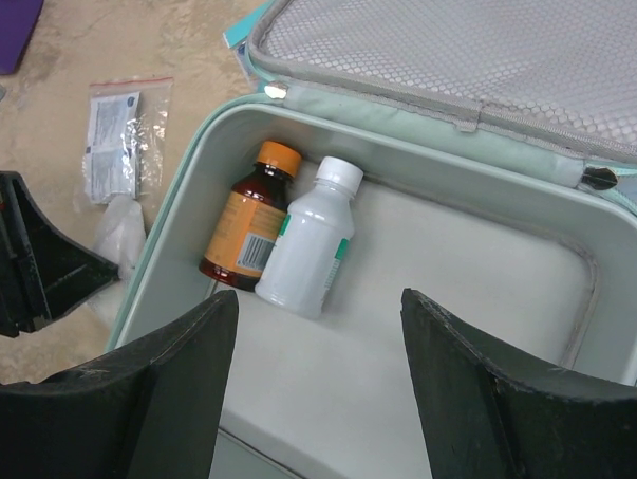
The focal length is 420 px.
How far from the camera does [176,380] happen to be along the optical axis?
0.289ft

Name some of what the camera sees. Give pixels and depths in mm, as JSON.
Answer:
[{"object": "brown bottle", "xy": [239, 227], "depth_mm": 267}, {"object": "lid", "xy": [471, 54], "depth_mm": 213}, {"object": "white bottle", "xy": [304, 249], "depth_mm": 253}]

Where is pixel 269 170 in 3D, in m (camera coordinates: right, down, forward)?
(-0.032, -0.045, 0.278)

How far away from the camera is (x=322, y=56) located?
235 millimetres

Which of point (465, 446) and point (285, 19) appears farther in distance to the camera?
point (285, 19)

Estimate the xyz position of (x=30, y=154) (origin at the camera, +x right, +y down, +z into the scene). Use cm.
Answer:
(-28.4, -8.3, 40.9)

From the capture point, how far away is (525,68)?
201 millimetres

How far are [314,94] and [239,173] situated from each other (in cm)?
8.7

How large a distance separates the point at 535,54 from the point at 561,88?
0.084 ft

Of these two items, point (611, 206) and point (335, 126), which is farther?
point (335, 126)

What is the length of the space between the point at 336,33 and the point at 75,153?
28.3cm

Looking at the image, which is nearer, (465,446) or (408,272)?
(465,446)

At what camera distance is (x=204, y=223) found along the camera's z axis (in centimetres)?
27.6

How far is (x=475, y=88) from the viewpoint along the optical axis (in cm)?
20.1

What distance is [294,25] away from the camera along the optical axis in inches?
10.00

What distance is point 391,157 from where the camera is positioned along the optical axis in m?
0.233

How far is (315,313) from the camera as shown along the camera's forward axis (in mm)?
260

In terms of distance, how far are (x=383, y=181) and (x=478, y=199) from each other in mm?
65
